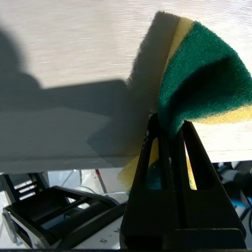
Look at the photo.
Input: Is the distance from the camera to pixel (19,214) smaller than the distance from the camera to pixel (32,240)? (Y/N)
Output: N
Input: Find the distance between pixel (25,224) and the camera.
Output: It's roughly 526 mm from the lens.
Input: Give the depth of pixel (237,200) relative to the camera.
Output: Roughly 480 mm.
Input: what is distance between pixel (19,214) and pixel (25,224)
Output: Around 81 mm, point to point.
Input: Pixel (237,200) to pixel (32,240), how far?
Output: I'd say 450 mm.
